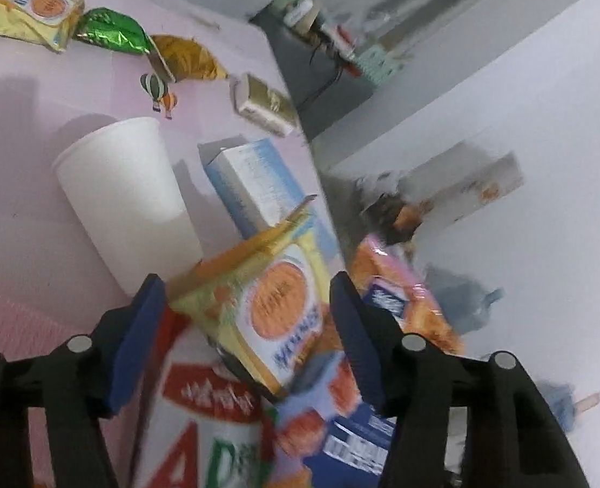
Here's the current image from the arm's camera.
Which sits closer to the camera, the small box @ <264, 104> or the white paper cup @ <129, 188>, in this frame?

the white paper cup

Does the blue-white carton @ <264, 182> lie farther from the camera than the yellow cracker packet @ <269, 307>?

yes

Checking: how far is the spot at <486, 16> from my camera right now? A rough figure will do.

98 cm

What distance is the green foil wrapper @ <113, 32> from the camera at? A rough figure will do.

22 cm

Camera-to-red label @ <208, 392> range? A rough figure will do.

14 cm

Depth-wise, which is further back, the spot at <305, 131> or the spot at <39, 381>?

the spot at <305, 131>

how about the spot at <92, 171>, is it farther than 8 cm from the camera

yes

